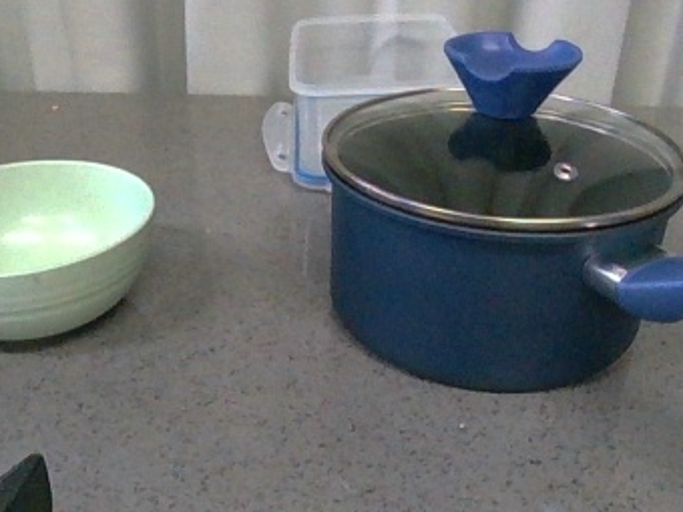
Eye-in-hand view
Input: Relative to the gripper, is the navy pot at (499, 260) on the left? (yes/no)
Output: no
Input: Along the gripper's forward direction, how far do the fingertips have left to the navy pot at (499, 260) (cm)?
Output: 21.0
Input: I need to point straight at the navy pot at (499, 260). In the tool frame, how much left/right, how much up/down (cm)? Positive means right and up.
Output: (7.2, -7.8)
